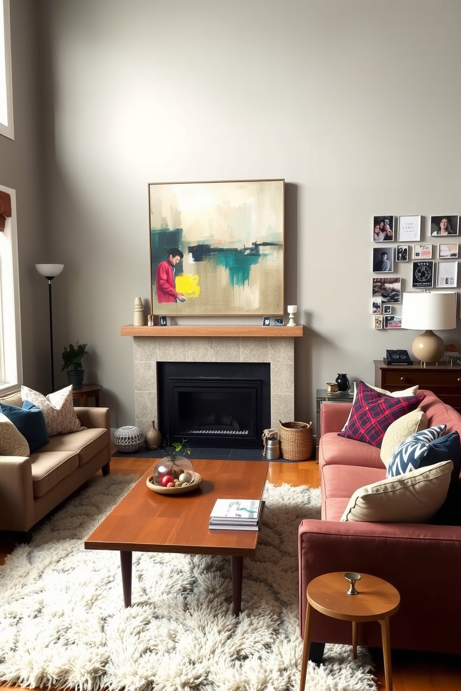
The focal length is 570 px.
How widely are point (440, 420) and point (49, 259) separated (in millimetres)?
3995

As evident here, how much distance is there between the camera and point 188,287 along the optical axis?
5.36 meters

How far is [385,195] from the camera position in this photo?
5051 mm

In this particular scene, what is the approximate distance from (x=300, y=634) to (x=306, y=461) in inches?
106

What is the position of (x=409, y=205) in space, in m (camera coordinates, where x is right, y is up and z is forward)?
(1.57, 1.23, 5.03)

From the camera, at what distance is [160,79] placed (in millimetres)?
5270

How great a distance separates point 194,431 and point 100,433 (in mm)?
1262

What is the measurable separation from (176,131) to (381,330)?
2617 millimetres

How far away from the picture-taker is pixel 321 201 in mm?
5152

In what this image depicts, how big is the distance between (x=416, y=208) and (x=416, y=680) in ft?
12.7

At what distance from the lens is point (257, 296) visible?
207 inches

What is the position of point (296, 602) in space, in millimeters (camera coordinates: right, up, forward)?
(314, -1218, 2721)

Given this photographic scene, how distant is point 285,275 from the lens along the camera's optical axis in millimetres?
5273

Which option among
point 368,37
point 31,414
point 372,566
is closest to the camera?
point 372,566

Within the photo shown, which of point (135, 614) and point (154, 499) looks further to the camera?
point (154, 499)

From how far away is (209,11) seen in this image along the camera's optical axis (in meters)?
5.15

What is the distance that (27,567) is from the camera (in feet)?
10.2

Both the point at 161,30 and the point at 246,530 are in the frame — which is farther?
the point at 161,30

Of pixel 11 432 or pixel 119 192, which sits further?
pixel 119 192

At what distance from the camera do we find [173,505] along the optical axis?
3012 mm

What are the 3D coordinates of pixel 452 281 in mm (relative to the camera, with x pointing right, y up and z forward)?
(1949, 564, 5027)

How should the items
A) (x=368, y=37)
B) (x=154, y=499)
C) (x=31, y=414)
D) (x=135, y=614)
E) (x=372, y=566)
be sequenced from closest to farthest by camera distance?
(x=372, y=566) → (x=135, y=614) → (x=154, y=499) → (x=31, y=414) → (x=368, y=37)

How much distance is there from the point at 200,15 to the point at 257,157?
4.49 ft
